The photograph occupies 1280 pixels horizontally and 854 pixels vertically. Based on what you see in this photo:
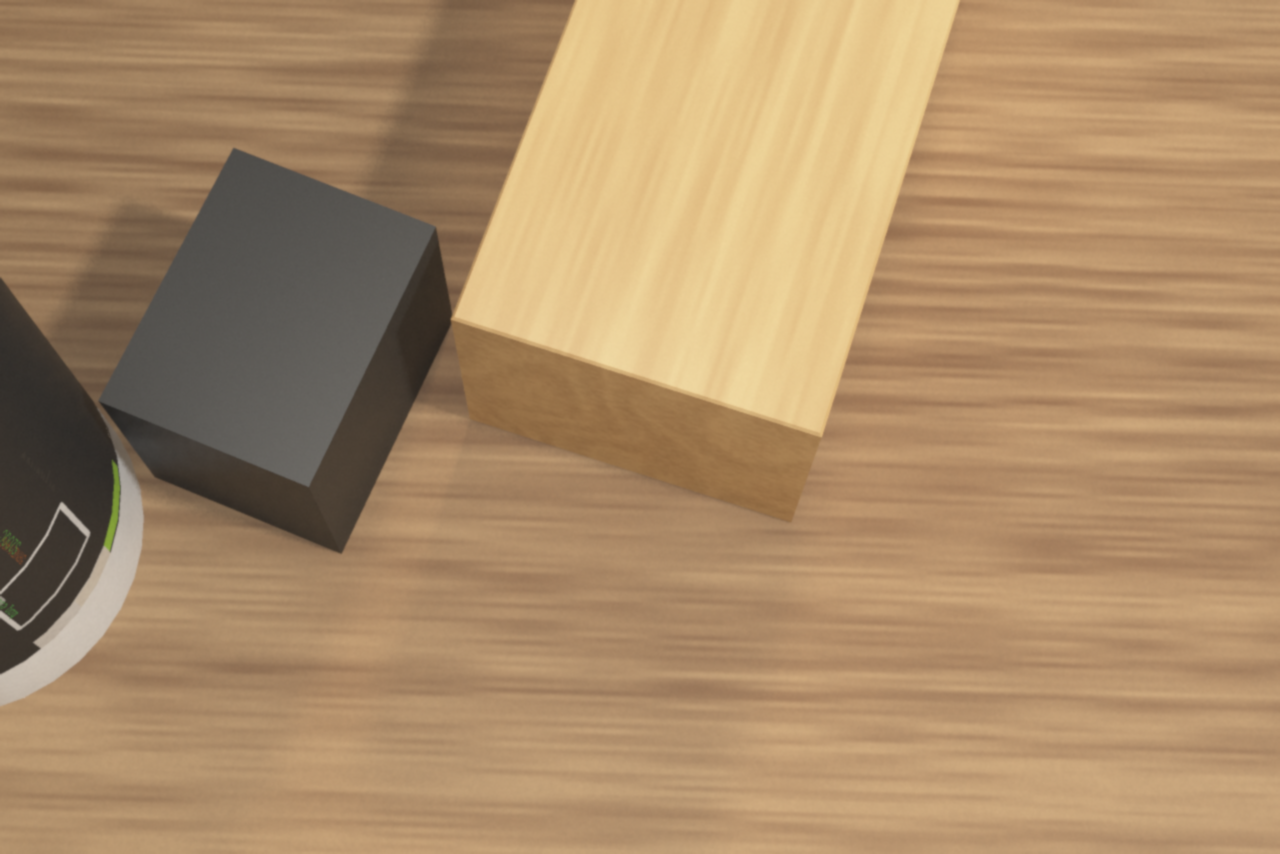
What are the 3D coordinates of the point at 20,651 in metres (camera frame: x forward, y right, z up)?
(0.266, -0.085, -0.031)

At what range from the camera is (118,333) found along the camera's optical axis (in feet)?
0.99

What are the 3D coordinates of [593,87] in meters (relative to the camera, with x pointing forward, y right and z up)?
(0.269, -0.006, 0.047)

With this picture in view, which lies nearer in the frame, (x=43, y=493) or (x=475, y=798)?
(x=43, y=493)

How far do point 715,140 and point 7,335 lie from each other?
0.10 metres

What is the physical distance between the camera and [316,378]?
0.26m

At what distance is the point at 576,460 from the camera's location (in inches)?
11.67

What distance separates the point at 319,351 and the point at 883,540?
90mm

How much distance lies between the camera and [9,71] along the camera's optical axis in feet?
1.03

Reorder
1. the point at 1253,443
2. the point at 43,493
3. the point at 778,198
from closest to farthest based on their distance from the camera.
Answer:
the point at 43,493
the point at 778,198
the point at 1253,443

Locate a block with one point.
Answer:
(283, 349)

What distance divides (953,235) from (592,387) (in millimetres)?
76

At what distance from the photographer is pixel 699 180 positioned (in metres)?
0.27

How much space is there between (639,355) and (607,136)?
1.28 inches

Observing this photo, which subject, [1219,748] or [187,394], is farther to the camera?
[1219,748]

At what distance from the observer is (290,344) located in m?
0.26

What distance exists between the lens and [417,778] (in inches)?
11.05

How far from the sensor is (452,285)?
30.5 cm
